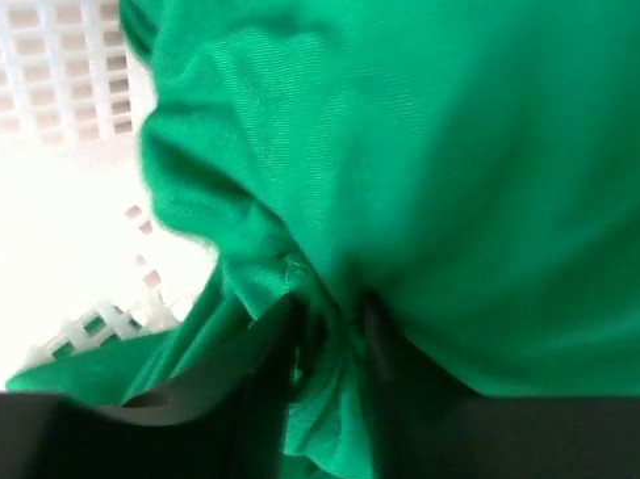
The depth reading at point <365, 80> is 10.3 centimetres.
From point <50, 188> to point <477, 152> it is 17.3 centimetres.
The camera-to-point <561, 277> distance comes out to 11.9 centimetres.
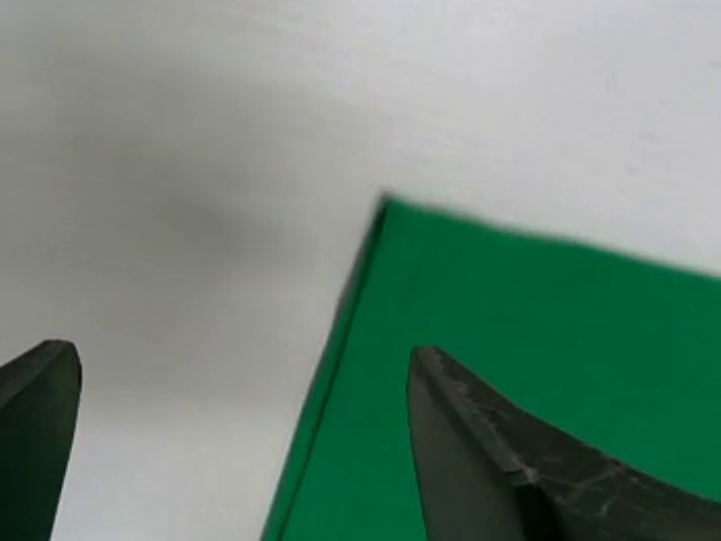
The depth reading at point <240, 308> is 21.4 centimetres.
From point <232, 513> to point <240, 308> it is 8.2 centimetres.
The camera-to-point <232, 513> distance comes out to 25.8 centimetres.
